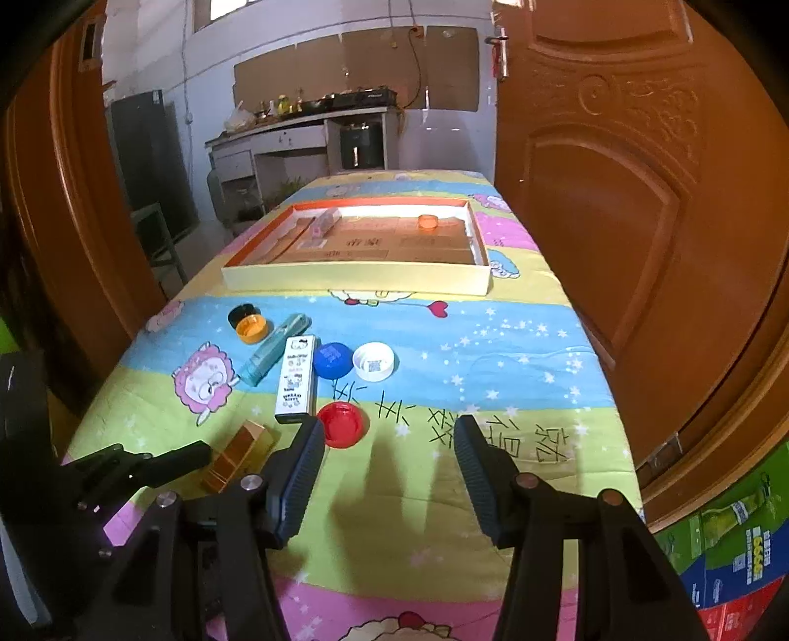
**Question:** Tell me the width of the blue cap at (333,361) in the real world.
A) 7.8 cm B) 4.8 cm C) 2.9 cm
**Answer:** C

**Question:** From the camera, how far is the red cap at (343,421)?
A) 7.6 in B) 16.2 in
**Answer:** A

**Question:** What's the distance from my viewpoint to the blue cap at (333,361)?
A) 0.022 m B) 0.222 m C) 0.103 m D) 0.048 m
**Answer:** B

